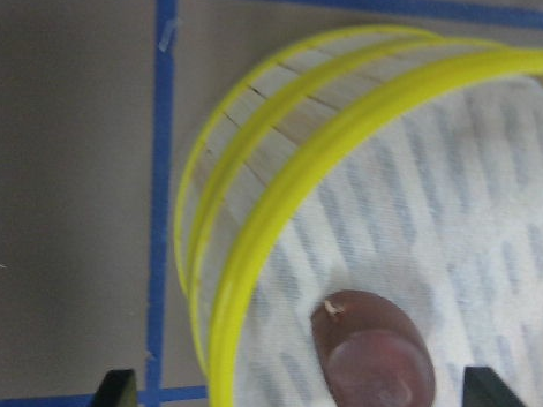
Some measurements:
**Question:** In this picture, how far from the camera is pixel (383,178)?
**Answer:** 8.5 inches

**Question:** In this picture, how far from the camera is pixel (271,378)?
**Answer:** 9.3 inches

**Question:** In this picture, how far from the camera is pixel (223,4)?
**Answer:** 10.2 inches

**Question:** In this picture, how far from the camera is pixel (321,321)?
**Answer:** 8.7 inches

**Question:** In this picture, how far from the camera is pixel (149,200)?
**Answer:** 11.3 inches

